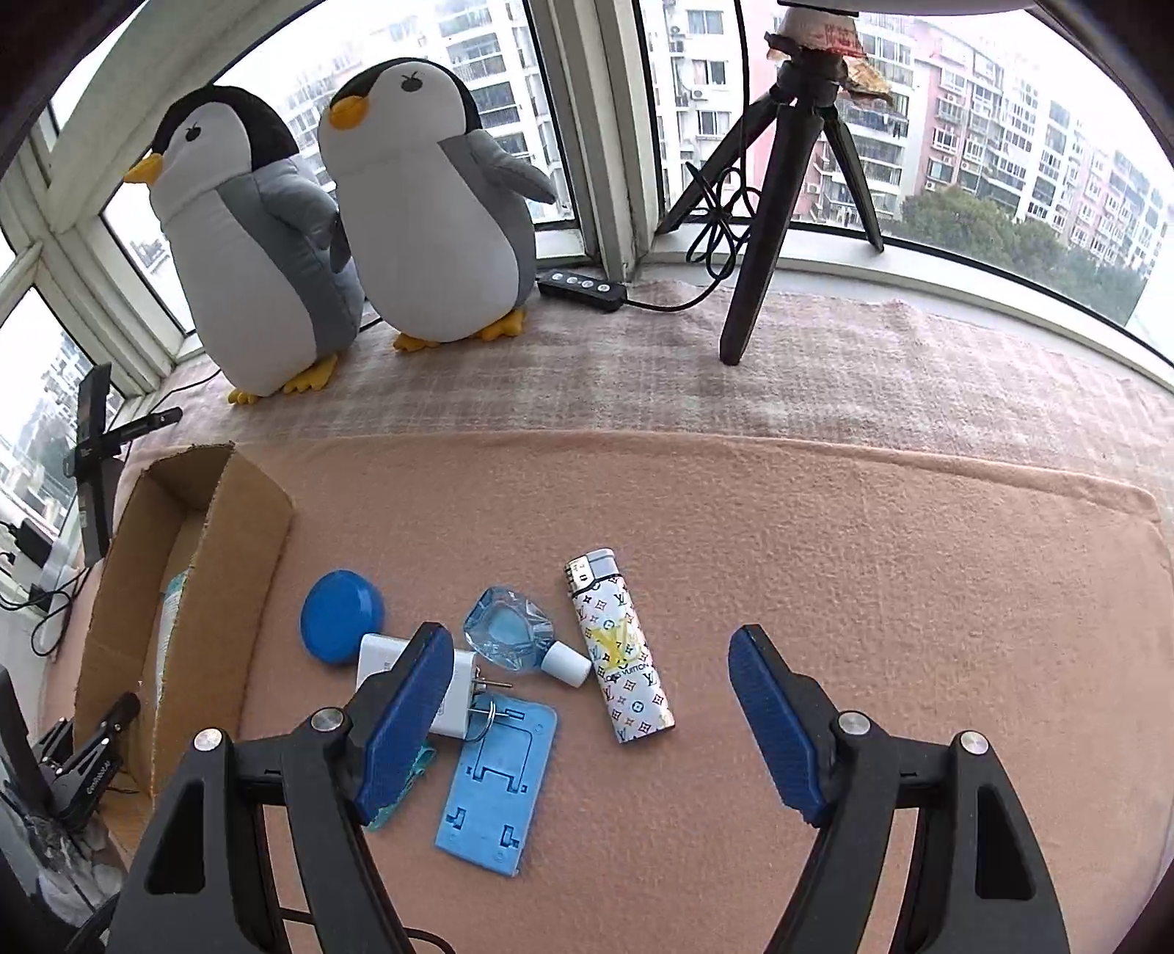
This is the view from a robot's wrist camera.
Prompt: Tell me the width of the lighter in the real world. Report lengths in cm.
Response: about 2.3 centimetres

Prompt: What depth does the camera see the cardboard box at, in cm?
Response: about 18.1 centimetres

